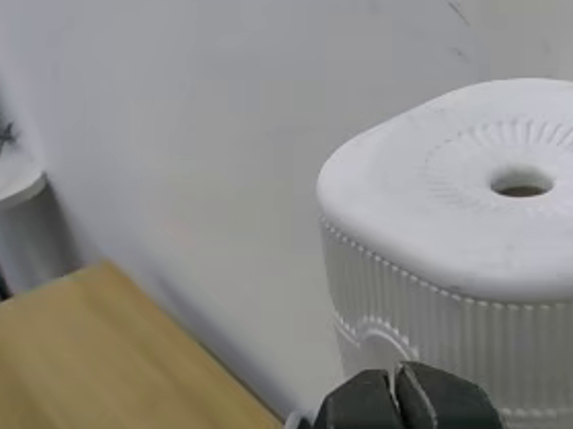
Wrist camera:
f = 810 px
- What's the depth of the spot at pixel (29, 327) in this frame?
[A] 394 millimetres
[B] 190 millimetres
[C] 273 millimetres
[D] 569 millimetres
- [D] 569 millimetres
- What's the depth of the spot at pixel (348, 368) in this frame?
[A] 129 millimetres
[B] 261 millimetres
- [A] 129 millimetres
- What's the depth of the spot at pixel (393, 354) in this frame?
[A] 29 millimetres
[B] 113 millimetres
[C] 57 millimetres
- [B] 113 millimetres
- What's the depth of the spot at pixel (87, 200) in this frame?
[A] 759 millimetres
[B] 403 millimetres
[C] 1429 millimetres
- [A] 759 millimetres
